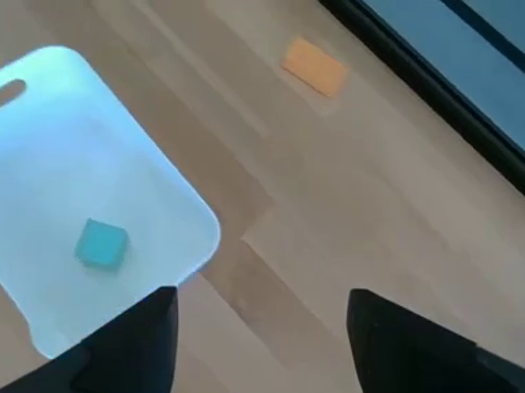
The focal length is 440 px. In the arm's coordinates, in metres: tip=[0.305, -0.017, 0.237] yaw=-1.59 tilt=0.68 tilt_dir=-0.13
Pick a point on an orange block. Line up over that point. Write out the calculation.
Orange block: pixel (308, 63)
Spot straight below the gripper: (205, 365)
Offset right in the picture ≈ 0.096 m
Offset up in the picture ≈ 0.289 m
Picture right, in the arm's axes = (cos(yaw), sin(yaw)) = (cos(-1.59), sin(-1.59)) = (-0.019, -1.000)
Picture up, in the arm's axes = (-sin(yaw), cos(yaw)) = (1.000, -0.019)
Move = offset right × picture right + offset up × picture up = 0.096 × (-0.019, -1.000) + 0.289 × (1.000, -0.019) = (0.287, -0.101) m
New position = tip + move = (0.305, -0.017) + (0.287, -0.101) = (0.592, -0.118) m
Distance to move = √(0.287² + (-0.101)²) = 0.304 m
Lined up to begin with (within 0.02 m)? 0.304 ≥ 0.02, so no
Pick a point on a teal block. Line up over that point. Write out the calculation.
Teal block: pixel (102, 244)
Spot straight below the gripper: (205, 365)
Offset right in the picture ≈ -0.082 m
Offset up in the picture ≈ 0.085 m
Picture right, in the arm's axes = (cos(yaw), sin(yaw)) = (cos(-1.59), sin(-1.59)) = (-0.019, -1.000)
Picture up, in the arm's axes = (-sin(yaw), cos(yaw)) = (1.000, -0.019)
Move = offset right × picture right + offset up × picture up = -0.082 × (-0.019, -1.000) + 0.085 × (1.000, -0.019) = (0.087, 0.080) m
New position = tip + move = (0.305, -0.017) + (0.087, 0.080) = (0.392, 0.063) m
Distance to move = √(0.087² + 0.080²) = 0.118 m
Lined up to begin with (within 0.02 m)? 0.118 ≥ 0.02, so no
